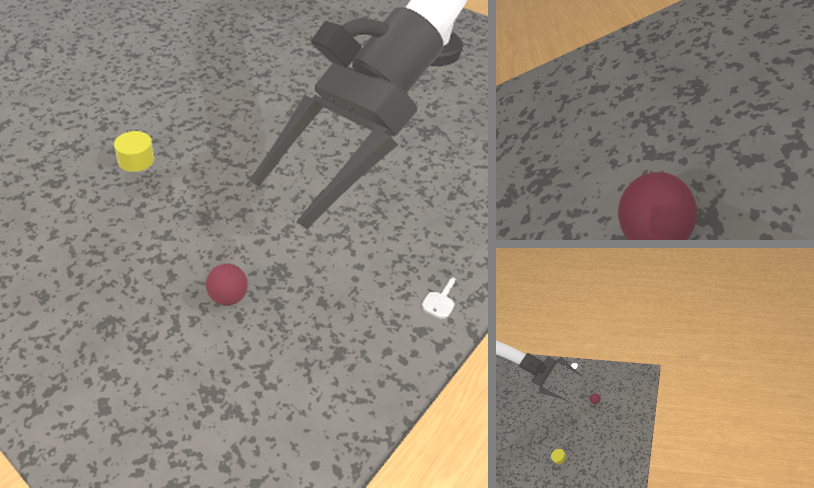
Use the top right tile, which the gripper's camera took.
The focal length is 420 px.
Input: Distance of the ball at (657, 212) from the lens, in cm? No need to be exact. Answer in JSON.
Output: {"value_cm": 21}
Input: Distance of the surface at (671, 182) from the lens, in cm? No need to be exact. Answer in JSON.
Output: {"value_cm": 22}
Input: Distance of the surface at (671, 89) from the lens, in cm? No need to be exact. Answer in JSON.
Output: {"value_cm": 34}
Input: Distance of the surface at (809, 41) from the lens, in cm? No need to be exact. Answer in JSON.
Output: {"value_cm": 33}
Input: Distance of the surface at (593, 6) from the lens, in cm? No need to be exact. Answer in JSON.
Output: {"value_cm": 197}
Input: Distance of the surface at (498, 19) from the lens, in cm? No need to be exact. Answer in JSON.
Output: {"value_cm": 220}
